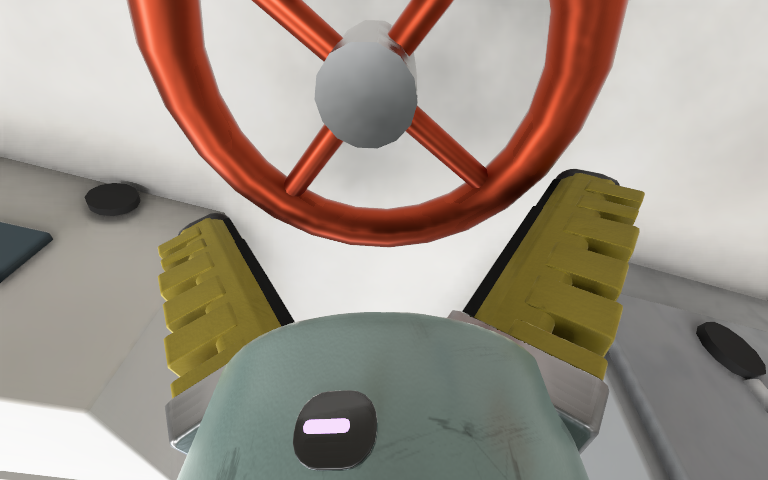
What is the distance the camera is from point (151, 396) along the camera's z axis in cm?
20.3

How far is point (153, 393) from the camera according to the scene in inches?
8.06

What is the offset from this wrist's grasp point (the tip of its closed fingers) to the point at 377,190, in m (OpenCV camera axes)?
(-0.006, -0.031, 0.108)

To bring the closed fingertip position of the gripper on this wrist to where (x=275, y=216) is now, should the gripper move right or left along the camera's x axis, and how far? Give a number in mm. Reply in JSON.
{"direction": "left", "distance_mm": 42}

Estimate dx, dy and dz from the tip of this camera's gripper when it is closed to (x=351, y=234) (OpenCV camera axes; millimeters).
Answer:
(-14, 3, 0)

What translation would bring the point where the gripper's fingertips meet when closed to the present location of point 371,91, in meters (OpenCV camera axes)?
(-0.004, -0.031, -0.043)

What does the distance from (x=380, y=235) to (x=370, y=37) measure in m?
0.065

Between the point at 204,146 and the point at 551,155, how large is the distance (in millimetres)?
106

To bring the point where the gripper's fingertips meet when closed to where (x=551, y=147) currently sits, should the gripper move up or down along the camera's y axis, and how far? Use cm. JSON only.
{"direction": "up", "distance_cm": 2.1}

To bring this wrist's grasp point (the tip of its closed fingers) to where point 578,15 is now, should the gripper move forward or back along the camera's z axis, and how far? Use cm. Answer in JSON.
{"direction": "back", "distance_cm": 4.9}

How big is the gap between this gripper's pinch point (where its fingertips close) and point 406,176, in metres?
0.107

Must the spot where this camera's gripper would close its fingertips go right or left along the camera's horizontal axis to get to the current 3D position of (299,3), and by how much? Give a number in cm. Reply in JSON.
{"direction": "left", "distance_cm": 2.2}

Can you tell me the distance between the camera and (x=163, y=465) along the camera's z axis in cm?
25.5

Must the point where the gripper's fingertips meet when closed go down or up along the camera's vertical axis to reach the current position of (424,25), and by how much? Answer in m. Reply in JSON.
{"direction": "up", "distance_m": 0.046}

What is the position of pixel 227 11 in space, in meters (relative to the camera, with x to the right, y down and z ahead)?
(-0.080, -0.117, 0.157)

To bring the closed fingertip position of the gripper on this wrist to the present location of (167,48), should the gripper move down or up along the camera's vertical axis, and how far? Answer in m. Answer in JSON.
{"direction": "up", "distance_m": 0.043}

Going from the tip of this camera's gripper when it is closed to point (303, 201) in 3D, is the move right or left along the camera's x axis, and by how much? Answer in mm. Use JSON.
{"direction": "left", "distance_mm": 31}

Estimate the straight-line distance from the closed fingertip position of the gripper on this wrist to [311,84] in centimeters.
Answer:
11.3

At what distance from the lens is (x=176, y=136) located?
0.207 m

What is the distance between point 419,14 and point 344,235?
73mm
